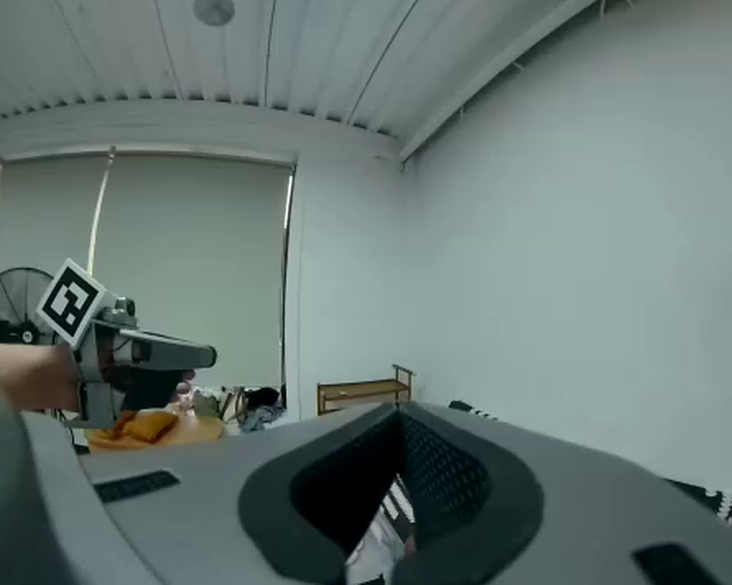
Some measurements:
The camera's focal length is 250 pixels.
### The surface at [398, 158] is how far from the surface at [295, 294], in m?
1.626 meters

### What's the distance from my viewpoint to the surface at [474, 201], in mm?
1505 millimeters

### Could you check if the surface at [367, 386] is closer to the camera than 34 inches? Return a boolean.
false

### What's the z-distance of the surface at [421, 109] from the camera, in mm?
1776 millimeters

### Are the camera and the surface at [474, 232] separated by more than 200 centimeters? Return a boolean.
false

